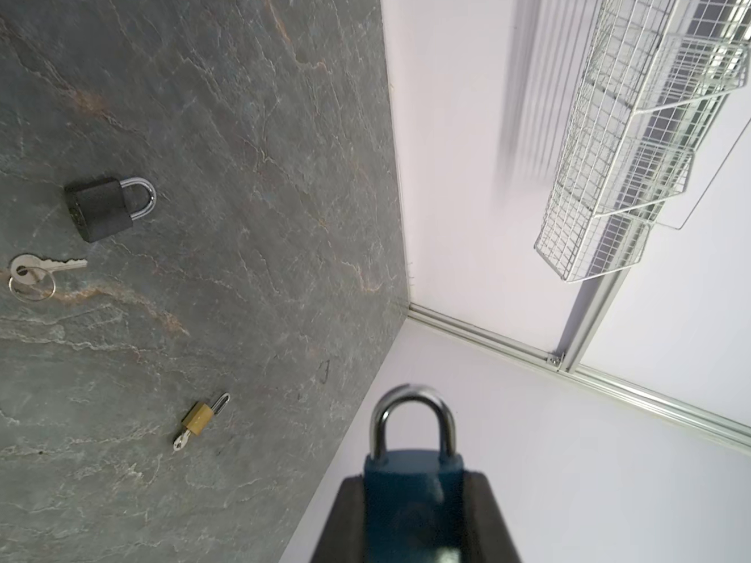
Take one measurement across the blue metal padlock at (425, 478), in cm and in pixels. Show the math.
Physical size: about 2.3 cm
Endpoints: (364, 478), (462, 478)
Size in pixels = 462 - 364 = 98 px
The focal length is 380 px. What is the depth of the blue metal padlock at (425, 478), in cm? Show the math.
Depth = focal length * physical size / size in pixels = 380 * 2.3 / 98 = 8.9 cm
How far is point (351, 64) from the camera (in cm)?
45.4
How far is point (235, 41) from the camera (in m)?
0.31
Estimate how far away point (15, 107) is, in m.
0.20
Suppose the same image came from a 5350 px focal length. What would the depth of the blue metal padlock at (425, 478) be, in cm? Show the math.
Depth = focal length * physical size / size in pixels = 5350 * 2.3 / 98 = 125.6 cm
